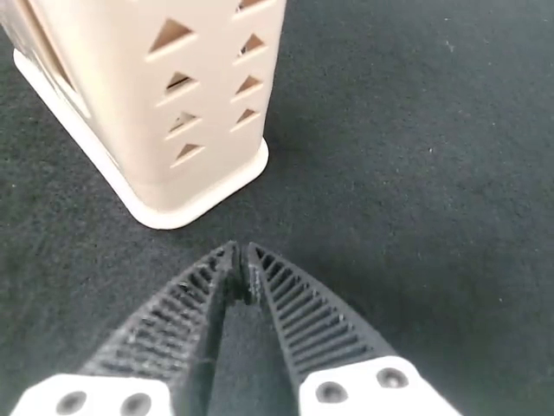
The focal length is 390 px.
Looking through the camera, pixel (188, 112) is about 12 cm away.
The distance from the camera to pixel (81, 129) is 18 cm.
When pixel (221, 69) and pixel (369, 265) are compared by distance to the camera, the closer is pixel (221, 69).
As the crow flies, pixel (451, 126) to pixel (188, 112) is 15 cm.
In this image, the depth of pixel (26, 217) is roughly 16 cm.
Pixel (451, 126) has a depth from the camera of 21 cm.
